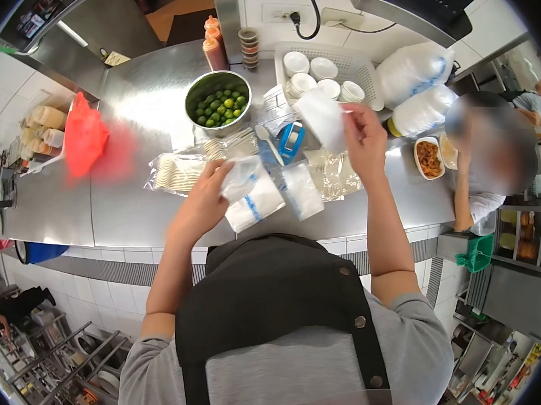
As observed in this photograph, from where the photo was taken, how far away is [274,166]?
1.876ft

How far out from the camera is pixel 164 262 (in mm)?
324

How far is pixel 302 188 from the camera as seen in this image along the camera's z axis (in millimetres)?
563

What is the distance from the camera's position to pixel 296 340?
0.595 ft

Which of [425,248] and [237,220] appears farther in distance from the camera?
[425,248]

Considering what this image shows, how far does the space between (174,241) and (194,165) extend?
0.284m

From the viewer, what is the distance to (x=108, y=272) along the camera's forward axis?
4.450 ft

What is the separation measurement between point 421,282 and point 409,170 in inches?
65.94

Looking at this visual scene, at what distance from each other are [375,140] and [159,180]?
1.811ft

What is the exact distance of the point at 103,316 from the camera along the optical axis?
1.348 meters

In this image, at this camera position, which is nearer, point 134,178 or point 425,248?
point 134,178

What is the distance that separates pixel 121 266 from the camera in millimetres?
1377

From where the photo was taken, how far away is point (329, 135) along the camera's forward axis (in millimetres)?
339

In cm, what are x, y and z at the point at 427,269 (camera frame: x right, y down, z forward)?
(160.5, 66.3, 158.3)

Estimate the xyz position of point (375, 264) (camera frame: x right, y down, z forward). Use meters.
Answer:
(0.222, 0.129, 0.383)

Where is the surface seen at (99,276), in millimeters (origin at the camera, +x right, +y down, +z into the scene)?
(-1587, 682, 1356)

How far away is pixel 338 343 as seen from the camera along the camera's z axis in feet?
0.579

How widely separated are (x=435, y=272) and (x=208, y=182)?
2.323m

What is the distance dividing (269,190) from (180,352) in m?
0.454

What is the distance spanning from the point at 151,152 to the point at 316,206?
0.517 meters
